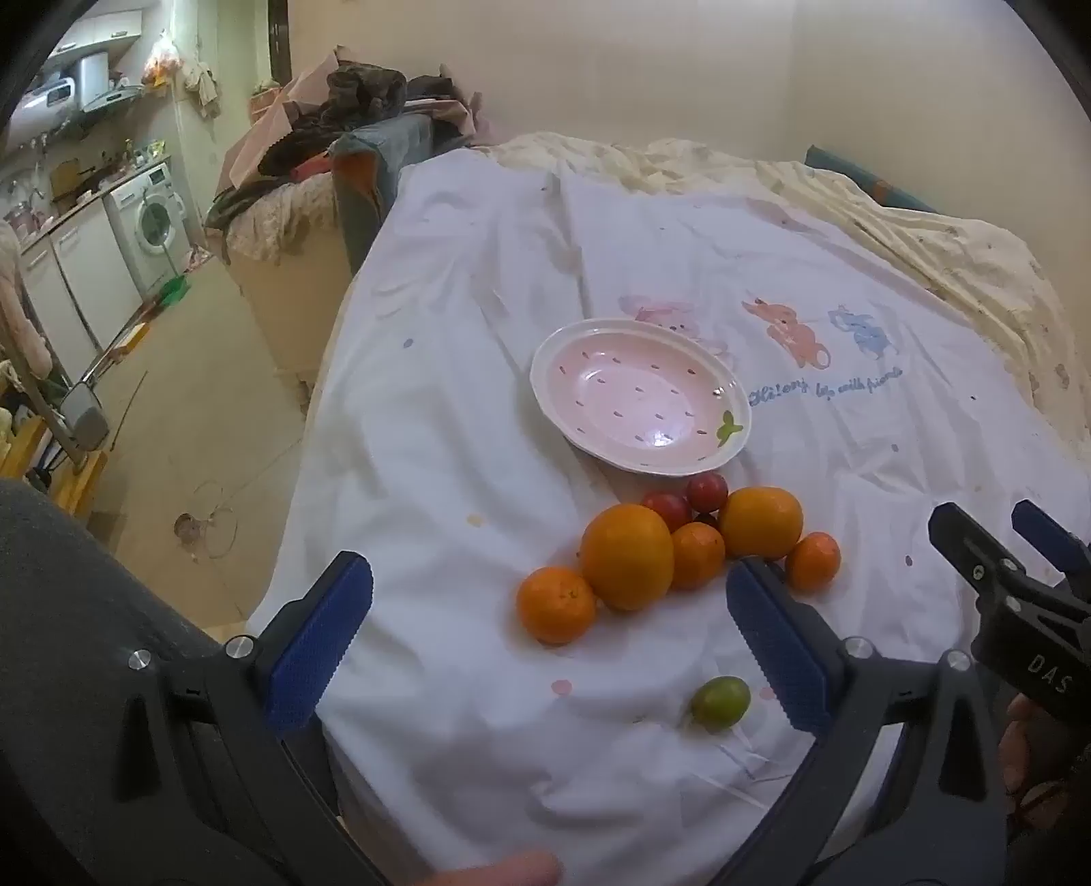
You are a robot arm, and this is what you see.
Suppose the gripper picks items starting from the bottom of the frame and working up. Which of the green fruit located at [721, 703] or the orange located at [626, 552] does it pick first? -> the green fruit
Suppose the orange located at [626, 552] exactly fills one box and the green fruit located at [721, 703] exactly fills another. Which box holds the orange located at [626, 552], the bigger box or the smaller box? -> the bigger box
